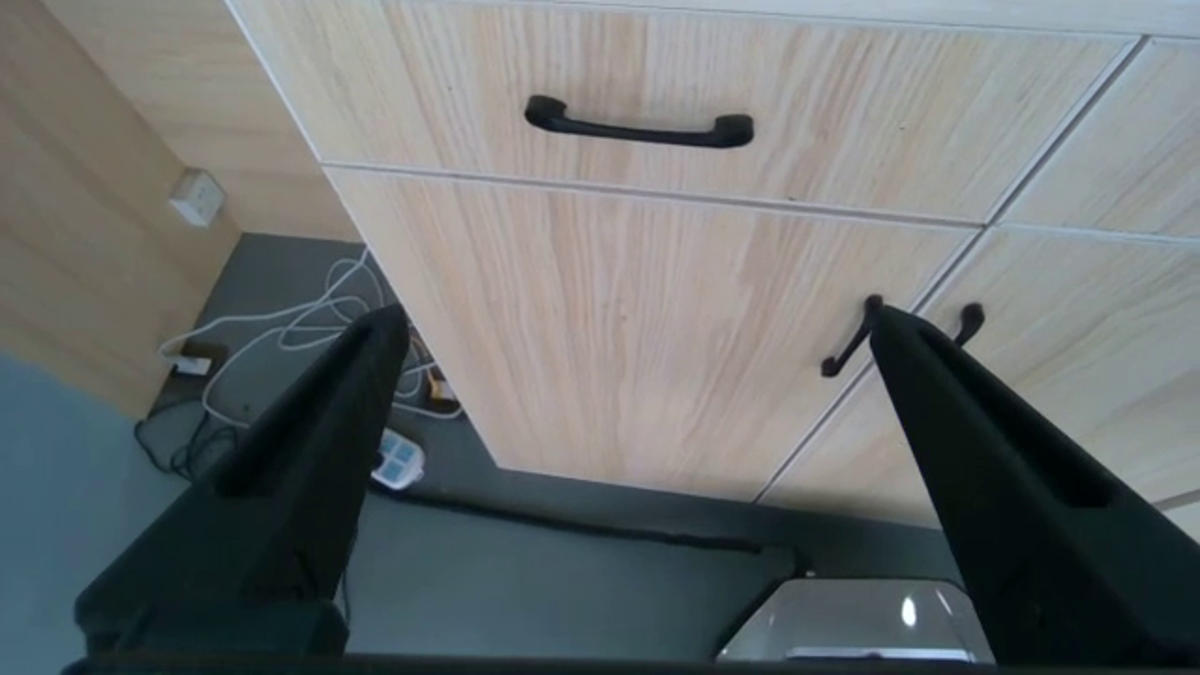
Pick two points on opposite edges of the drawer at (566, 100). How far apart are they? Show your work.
Actual size ≈ 40.8 cm
Opposite edges: (277, 84), (1054, 129)
Size in pixels = √((1054 − 277)² + (129 − 84)²) = 778 px
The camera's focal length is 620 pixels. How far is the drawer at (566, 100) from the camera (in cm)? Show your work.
Distance = focal length × actual size ÷ size in pixels = 620 × 40.8 ÷ 778 = 32.5 cm
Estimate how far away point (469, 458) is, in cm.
105.4
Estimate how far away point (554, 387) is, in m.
0.67
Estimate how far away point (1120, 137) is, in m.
0.30
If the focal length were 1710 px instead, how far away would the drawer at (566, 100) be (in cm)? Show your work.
Distance = focal length × actual size ÷ size in pixels = 1710 × 40.8 ÷ 778 = 89.7 cm
